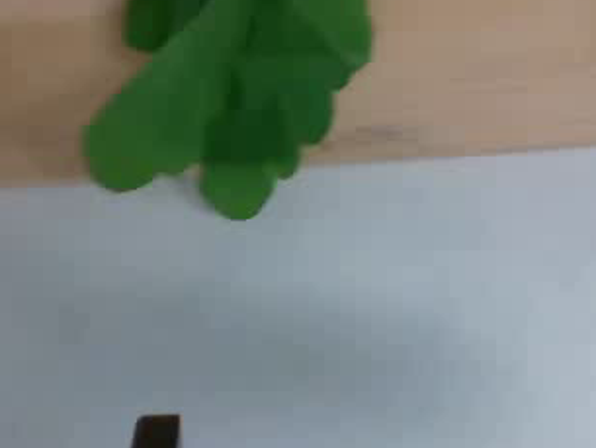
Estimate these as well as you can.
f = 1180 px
Input: how far away is the leaves seen at column 235, row 49 from the camera in this shot
In millimetres, please.
Output: 321
Input: What depth would a depth sensor at the camera report for pixel column 182, row 96 (millimetres)?
Output: 316
Input: Pixel column 475, row 439 — depth (millimetres)?
Output: 323
